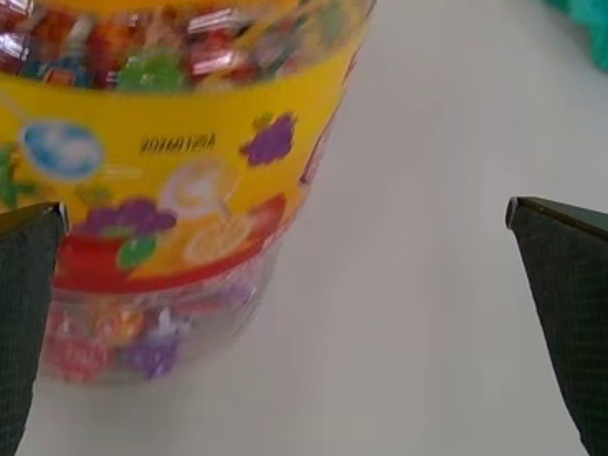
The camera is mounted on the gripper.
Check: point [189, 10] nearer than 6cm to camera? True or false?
false
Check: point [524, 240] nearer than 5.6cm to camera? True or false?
false
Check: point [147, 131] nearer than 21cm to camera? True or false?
true
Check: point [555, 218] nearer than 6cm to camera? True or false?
false
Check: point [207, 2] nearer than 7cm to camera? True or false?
false
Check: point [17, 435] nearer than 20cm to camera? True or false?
true
